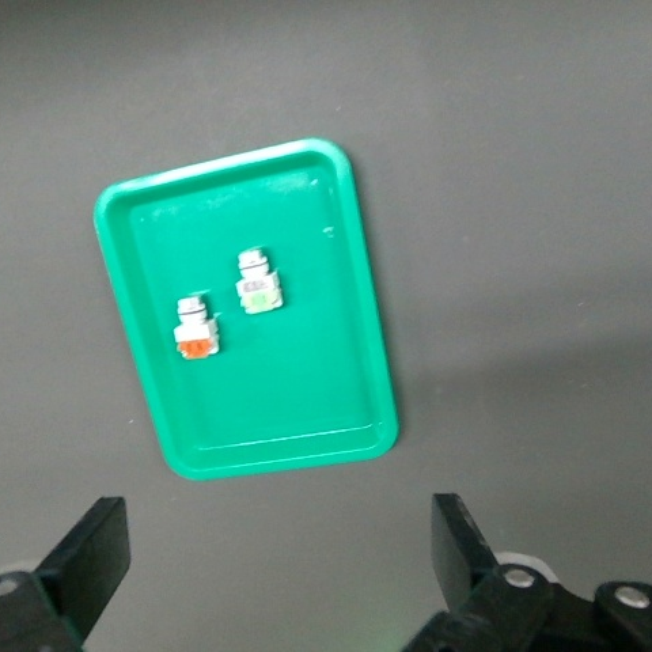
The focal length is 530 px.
Is the arm lined up on the green tray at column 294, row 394, give or take 3 cm? (yes/no) No.
find the forward offset of the green tray from the fingertips along the gripper's pointing direction
In cm, please. Roughly 41.8 cm.
